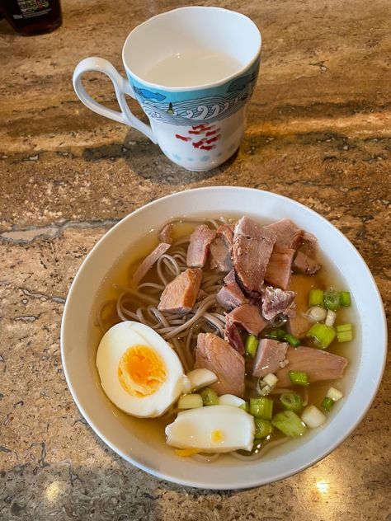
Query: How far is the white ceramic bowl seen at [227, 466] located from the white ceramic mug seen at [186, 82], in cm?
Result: 24.7
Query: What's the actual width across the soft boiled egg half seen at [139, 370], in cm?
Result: 4.6
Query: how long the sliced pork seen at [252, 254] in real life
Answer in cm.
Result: 4.5
